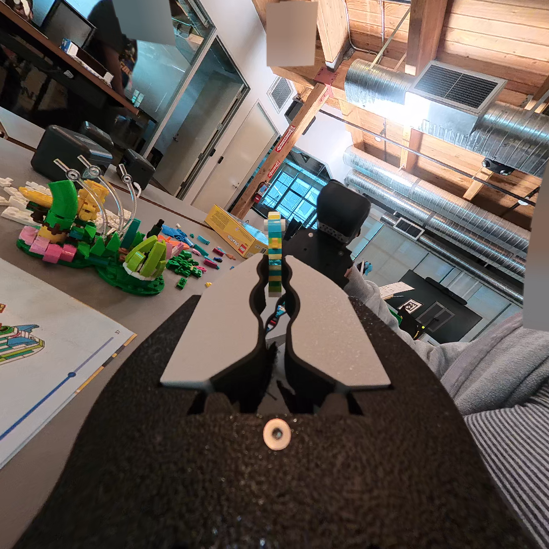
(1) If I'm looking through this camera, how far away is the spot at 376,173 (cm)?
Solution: Roughly 474.0 cm from the viewpoint.
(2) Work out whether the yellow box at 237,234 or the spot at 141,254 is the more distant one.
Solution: The yellow box at 237,234 is more distant.
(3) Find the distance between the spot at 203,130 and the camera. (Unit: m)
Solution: It's roughly 4.333 m from the lens.
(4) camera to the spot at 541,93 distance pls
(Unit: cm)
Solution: Looks like 199.5 cm.
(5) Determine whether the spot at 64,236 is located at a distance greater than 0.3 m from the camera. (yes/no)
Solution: no
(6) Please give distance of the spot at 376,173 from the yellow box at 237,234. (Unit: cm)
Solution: They're about 505.2 cm apart.
